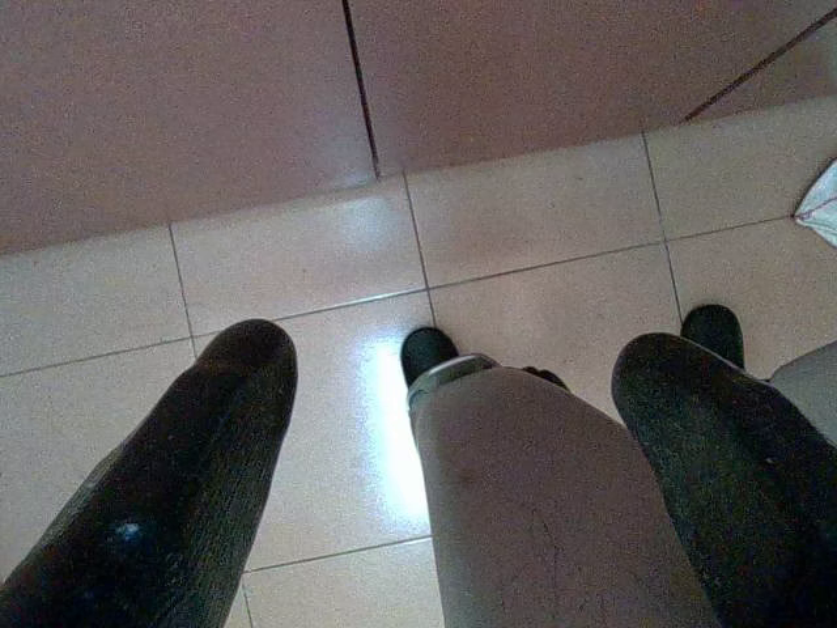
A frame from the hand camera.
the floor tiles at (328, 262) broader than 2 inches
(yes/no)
yes
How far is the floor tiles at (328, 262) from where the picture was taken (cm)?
~61.3 centimeters
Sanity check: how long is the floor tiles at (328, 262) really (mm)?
~273 millimeters
